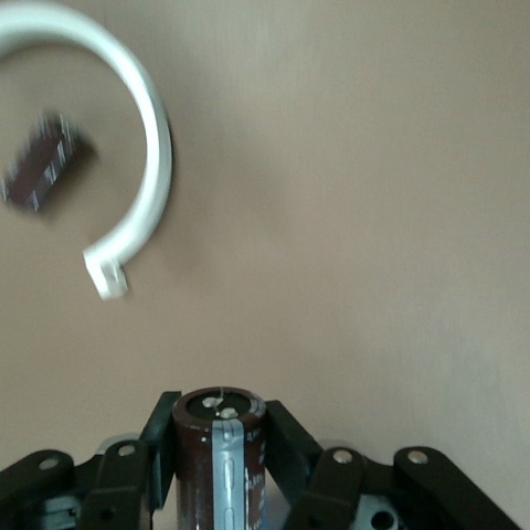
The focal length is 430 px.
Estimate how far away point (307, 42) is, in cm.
25.1
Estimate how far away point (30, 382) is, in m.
0.326
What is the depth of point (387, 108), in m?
0.252
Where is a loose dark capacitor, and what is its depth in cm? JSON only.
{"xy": [46, 165], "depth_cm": 26.7}
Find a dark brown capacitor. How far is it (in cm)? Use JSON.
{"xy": [216, 447], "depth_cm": 12.6}
